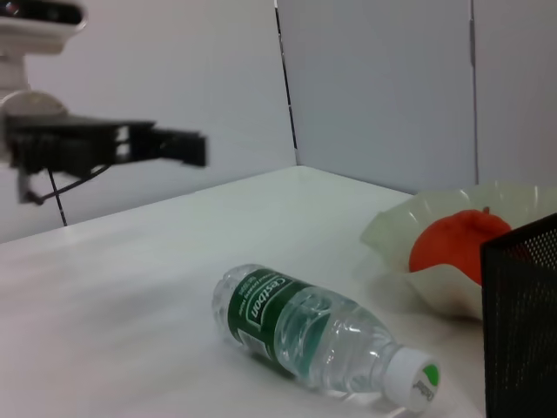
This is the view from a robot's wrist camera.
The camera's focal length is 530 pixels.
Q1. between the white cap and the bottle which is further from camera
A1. bottle

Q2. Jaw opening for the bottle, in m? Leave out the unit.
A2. 0.058

